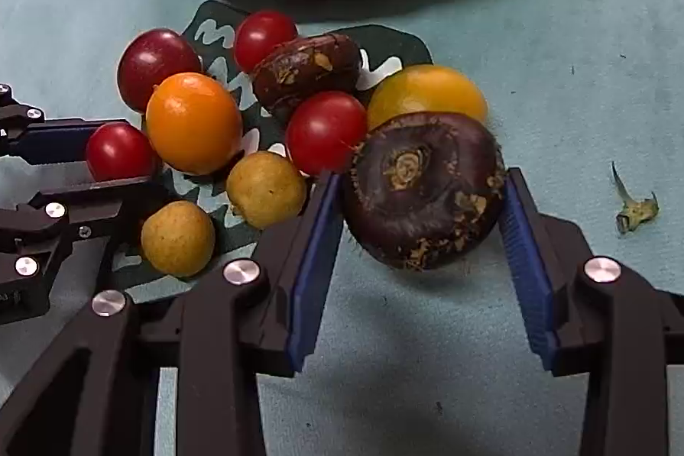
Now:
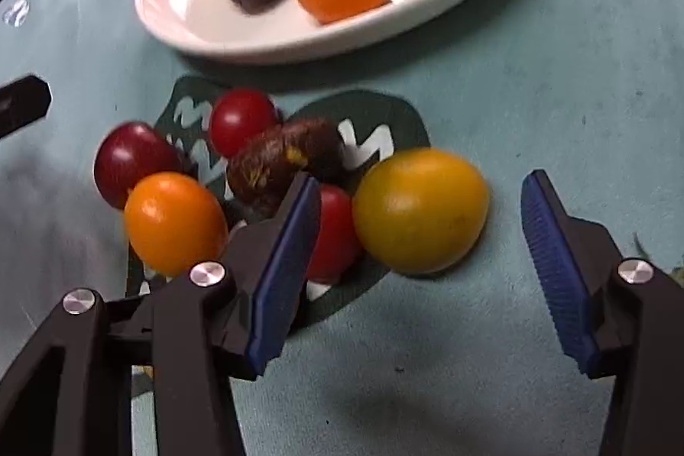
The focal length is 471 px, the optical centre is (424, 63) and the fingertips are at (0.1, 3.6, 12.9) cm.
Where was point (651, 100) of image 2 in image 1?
[632, 63]
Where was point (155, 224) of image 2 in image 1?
[176, 117]
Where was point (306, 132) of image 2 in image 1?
[334, 42]
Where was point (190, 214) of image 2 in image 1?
[211, 111]
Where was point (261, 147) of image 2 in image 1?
[291, 51]
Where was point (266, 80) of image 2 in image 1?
[289, 9]
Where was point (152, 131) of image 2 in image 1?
[179, 38]
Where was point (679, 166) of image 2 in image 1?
[653, 119]
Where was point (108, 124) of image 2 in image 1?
[132, 34]
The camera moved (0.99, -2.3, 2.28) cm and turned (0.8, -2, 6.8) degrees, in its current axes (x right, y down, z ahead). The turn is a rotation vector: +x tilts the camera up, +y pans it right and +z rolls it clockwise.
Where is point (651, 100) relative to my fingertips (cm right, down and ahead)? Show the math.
In image 1: (632, 63)
Lens distortion: too large to triangulate
Depth ≈ 16.6 cm
Right of the camera ≈ 8.7 cm
Down from the camera ≈ 1.4 cm
Offset = (right, down, depth) − fingertips = (8.7, 1.4, 16.6) − (0.1, 3.6, 12.9) = (8.6, -2.2, 3.7) cm
Between the fingers? no
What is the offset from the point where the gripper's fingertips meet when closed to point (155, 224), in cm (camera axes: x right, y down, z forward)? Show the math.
In image 1: (176, 117)
Lens distortion: too large to triangulate
Depth ≈ 13.1 cm
Right of the camera ≈ -8.9 cm
Down from the camera ≈ 5.3 cm
Offset = (right, down, depth) − fingertips = (-8.9, 5.3, 13.1) − (0.1, 3.6, 12.9) = (-9.0, 1.7, 0.2) cm
Between the fingers? no
